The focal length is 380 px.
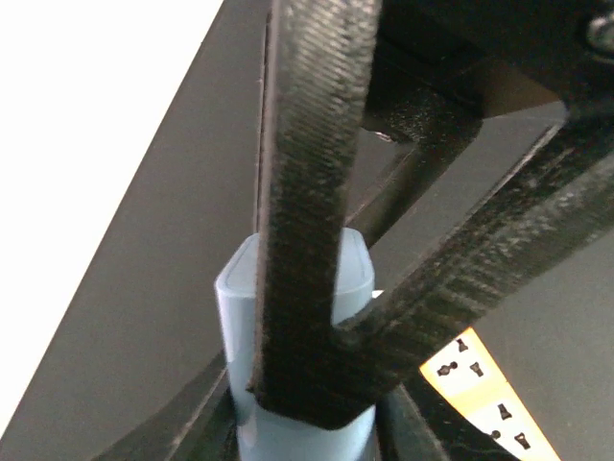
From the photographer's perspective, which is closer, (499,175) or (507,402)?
(507,402)

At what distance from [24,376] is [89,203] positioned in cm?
25.6

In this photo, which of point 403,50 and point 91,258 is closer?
point 403,50

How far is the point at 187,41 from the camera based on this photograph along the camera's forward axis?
0.600m

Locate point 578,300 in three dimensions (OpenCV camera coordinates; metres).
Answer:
(0.204, 0.050, 0.279)

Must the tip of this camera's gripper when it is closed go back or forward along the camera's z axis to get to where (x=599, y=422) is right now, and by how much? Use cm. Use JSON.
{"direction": "forward", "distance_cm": 15.8}

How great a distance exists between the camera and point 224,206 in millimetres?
458

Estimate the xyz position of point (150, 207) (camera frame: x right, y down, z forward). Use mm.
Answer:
(-217, -35, 515)

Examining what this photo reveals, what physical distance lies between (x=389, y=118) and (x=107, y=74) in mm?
536

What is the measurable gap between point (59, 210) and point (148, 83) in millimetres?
225

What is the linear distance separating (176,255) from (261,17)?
36.7 centimetres

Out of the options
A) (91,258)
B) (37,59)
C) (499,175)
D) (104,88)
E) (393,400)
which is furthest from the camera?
(91,258)

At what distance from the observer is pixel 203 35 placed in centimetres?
62.2

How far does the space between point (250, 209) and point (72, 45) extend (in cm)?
31.1

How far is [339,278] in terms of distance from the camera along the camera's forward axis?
2.44 inches

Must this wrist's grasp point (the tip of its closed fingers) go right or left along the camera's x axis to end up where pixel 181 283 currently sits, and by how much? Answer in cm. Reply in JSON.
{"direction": "left", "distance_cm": 15.1}

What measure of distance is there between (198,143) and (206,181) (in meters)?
0.068

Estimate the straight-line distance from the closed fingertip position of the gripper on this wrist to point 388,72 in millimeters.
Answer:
80

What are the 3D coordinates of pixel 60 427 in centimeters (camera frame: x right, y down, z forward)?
(-30.3, 23.8, 45.5)

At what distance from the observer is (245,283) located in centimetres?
6.5

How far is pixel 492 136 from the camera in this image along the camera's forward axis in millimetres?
346

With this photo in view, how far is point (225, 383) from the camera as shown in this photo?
0.236ft

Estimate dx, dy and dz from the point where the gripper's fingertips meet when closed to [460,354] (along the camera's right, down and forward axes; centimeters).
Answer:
(11.1, 5.6, 17.8)

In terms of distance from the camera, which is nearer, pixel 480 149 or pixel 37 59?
pixel 480 149

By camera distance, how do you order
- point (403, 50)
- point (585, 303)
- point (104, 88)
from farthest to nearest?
1. point (104, 88)
2. point (585, 303)
3. point (403, 50)

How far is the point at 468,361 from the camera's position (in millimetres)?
269

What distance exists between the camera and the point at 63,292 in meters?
0.535
